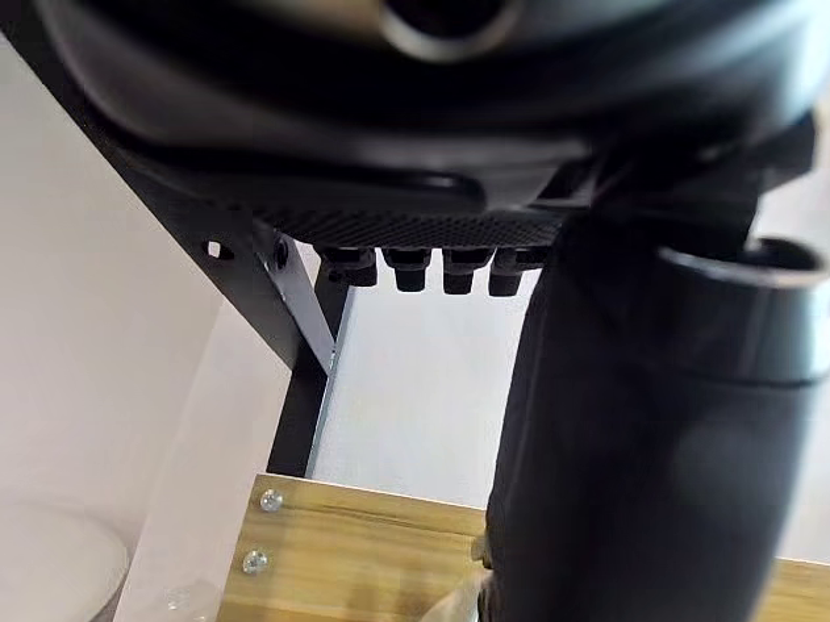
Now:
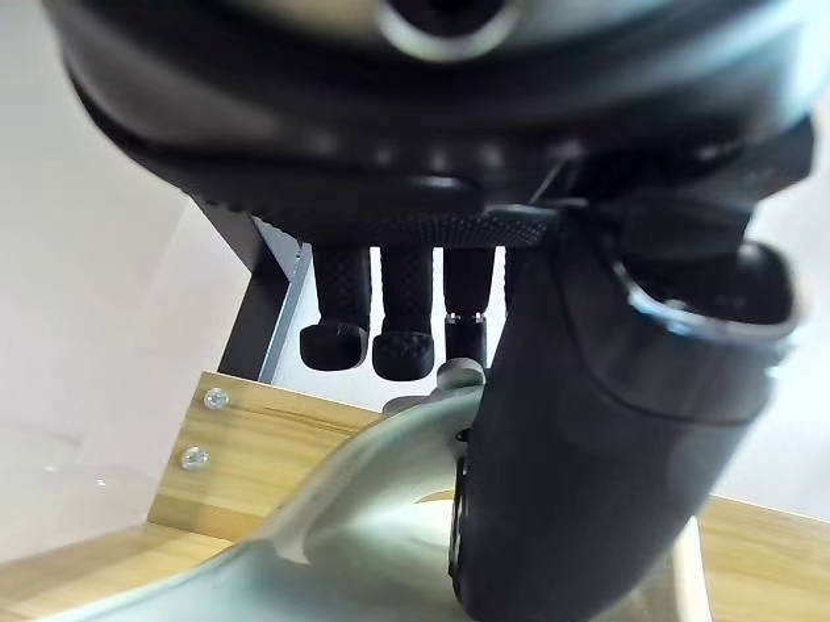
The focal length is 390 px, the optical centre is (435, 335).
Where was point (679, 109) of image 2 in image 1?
on the gripper
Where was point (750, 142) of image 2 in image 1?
on the gripper
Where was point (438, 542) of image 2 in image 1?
out of view
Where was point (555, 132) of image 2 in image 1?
on the gripper
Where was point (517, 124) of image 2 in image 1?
on the gripper
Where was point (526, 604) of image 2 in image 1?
out of view
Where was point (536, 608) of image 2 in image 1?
out of view
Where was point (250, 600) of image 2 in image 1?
out of view
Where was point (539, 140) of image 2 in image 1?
on the gripper
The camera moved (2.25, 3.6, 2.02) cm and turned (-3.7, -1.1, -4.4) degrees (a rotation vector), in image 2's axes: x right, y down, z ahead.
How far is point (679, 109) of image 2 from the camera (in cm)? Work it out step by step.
In image 1: it moves with the camera, so can't triangulate
Depth: about 4.3 cm
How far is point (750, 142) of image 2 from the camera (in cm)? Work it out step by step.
In image 1: it moves with the camera, so can't triangulate
Depth: about 4.6 cm
